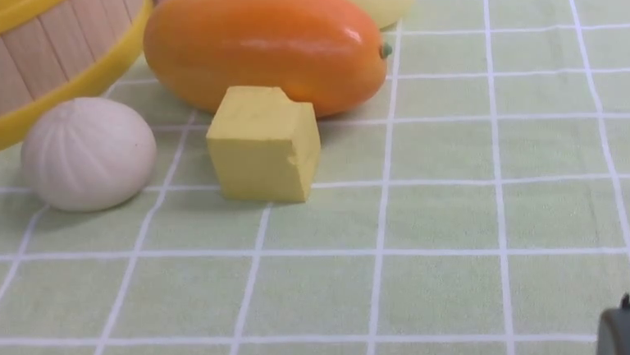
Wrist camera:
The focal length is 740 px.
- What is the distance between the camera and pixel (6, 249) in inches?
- Approximately 12.7 inches.
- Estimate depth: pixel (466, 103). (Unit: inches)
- Approximately 13.7 inches.
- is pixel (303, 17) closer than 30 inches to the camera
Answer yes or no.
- Yes.
